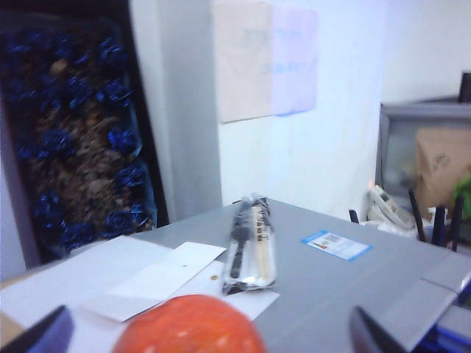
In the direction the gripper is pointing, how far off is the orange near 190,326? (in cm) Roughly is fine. Roughly 3cm.
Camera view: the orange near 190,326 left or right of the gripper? From what I can see, left.
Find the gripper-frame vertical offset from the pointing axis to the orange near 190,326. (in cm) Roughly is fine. You'd move 5cm down.
